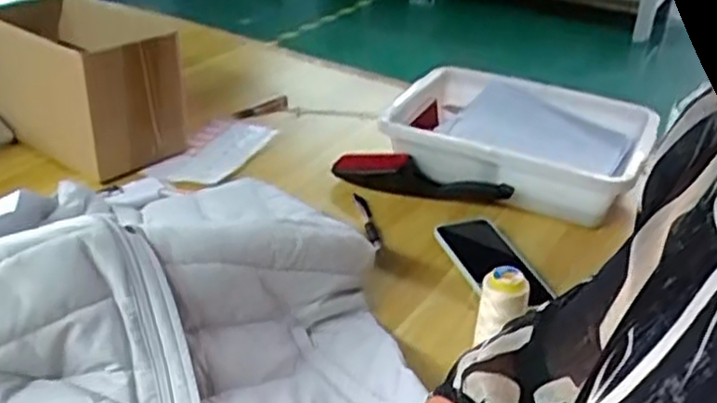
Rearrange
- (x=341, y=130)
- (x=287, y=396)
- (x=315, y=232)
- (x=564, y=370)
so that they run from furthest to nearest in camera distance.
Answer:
(x=341, y=130), (x=315, y=232), (x=287, y=396), (x=564, y=370)

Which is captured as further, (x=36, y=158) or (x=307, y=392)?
(x=36, y=158)

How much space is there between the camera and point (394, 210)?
0.953 m

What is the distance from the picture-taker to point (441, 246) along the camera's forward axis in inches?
34.61

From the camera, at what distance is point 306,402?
0.638 m

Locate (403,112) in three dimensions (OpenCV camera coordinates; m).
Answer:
(0.063, -0.125, 1.044)

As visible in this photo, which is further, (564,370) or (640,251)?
(564,370)

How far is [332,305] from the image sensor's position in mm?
735

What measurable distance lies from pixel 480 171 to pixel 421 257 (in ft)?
0.530

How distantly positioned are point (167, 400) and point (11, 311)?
12.8 centimetres

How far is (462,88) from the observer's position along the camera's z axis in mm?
1134

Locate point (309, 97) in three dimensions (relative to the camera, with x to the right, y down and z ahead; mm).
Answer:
(-84, -180, 1278)

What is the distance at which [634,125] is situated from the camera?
3.422ft

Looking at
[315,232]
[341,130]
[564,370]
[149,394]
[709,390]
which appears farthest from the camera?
[341,130]

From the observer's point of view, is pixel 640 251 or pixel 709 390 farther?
pixel 640 251

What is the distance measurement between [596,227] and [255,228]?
0.465m

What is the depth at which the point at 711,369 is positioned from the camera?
0.256m

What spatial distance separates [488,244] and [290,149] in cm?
35.6

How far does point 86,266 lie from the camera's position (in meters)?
0.546

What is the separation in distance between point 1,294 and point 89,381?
0.305 feet

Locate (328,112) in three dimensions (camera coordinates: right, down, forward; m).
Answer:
(-0.051, -0.150, 1.254)

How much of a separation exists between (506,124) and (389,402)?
0.547 m

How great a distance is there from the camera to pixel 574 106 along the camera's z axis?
1.068 meters
